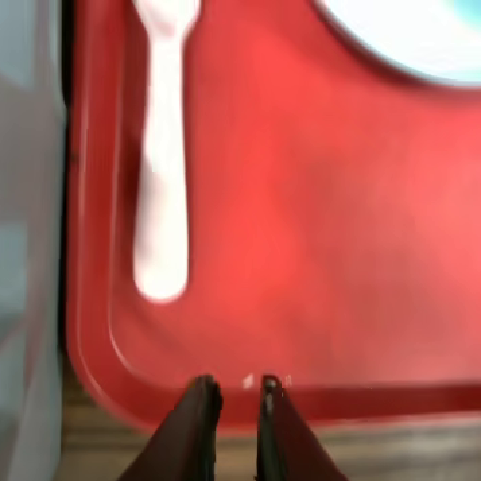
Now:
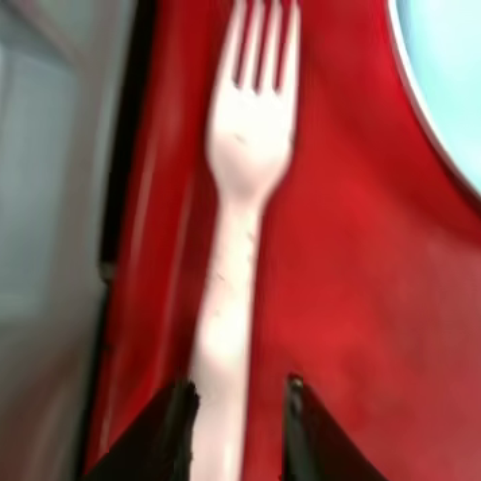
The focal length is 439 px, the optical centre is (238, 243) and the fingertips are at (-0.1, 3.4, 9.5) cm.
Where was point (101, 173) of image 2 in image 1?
[56, 2]
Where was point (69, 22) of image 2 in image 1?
out of view
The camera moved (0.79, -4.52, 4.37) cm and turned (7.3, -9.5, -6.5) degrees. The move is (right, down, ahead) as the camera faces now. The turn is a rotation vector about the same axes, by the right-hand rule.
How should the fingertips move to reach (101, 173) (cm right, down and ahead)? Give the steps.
Same point in image 1: (56, 2)
Lens distortion: small
With the camera's turn undone = (56, 2) rotated by (-7.3, 9.5, 6.5) degrees = (166, 66)
Parallax in y = 66 − 173 = -107 px
Pixels from centre = 66 − 243 = -177 px
Depth = (focal length × move down − pixels from centre × move ahead) / parallax = (439 × (-4.52) − (-177) × 4.37) / (-107) = (-1984.28 − (-773.49)) / (-107) = -1210.79 / (-107) = 11.3 cm
Right of the camera = (x − centre x) × depth / focal length = (101 − 238) × 11.3 / 439 = -3.5 cm
Down from the camera = (y − centre y) × depth / focal length = (173 − 243) × 11.3 / 439 = -1.8 cm
Offset = (right, down, depth) − fingertips = (-3.5, -1.8, 11.3) − (-0.1, 3.4, 9.5) = (-3.4, -5.2, 1.8) cm
Is that point where the fingertips would close? no
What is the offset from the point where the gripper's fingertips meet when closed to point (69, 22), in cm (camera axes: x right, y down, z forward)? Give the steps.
Same point in image 1: out of view, so can't triangulate
Estimated depth ≈ 8.4 cm
Right of the camera = (x − centre x) × depth / focal length = (69 − 238) × 8.4 / 439 = -3.2 cm
Down from the camera = (y − centre y) × depth / focal length = (22 − 243) × 8.4 / 439 = -4.2 cm
Offset = (right, down, depth) − fingertips = (-3.2, -4.2, 8.4) − (-0.1, 3.4, 9.5) = (-3.1, -7.6, -1.1) cm
Is that point where the fingertips would close? no
